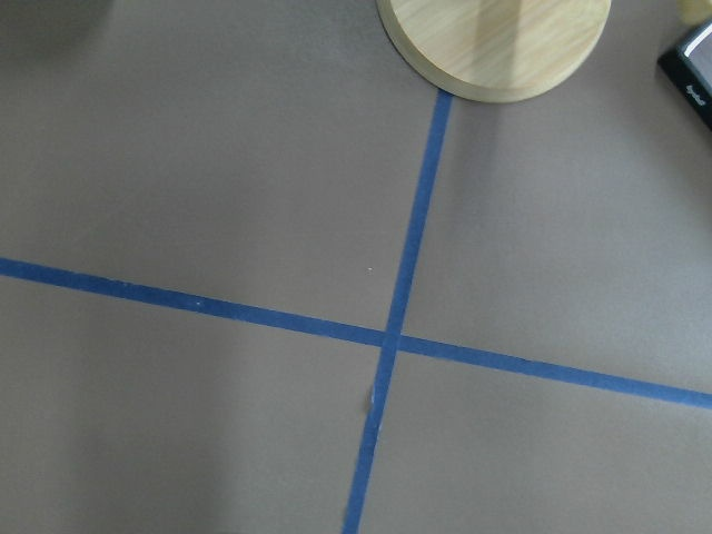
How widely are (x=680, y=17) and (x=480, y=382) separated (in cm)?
27.4

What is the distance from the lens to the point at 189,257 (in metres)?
0.305

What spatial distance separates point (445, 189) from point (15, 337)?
0.268m

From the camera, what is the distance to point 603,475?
336mm

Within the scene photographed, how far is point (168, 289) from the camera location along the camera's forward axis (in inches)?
11.96

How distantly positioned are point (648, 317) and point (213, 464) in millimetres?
292

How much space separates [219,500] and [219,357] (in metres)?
0.086

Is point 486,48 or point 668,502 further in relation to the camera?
point 668,502

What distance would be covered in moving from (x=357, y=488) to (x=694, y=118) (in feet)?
1.069

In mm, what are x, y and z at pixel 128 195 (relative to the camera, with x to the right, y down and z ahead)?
(-134, -41, 300)

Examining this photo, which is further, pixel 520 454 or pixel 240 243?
pixel 520 454

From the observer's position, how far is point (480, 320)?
325 mm

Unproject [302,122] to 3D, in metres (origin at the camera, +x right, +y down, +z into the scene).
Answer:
(-0.033, -0.086, 0.311)

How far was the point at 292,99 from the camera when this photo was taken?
1.018ft

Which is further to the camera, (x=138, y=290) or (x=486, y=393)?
(x=486, y=393)

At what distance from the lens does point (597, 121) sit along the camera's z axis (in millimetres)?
333

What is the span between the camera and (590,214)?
333 millimetres

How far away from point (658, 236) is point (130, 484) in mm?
365

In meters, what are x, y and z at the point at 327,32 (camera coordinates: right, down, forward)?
(-0.018, -0.141, 0.312)

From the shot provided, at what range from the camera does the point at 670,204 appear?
0.339m

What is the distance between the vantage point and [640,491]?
1.113 feet
